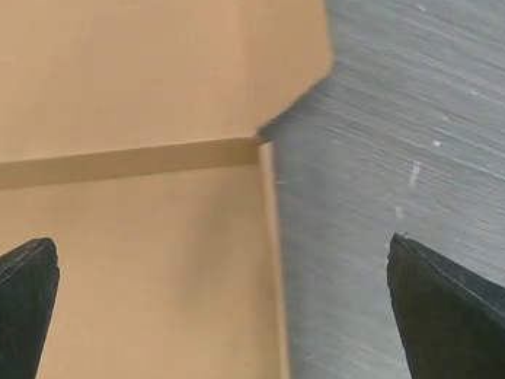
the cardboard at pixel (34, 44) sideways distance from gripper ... 11.0 centimetres left
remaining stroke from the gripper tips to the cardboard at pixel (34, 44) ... 19.4 centimetres
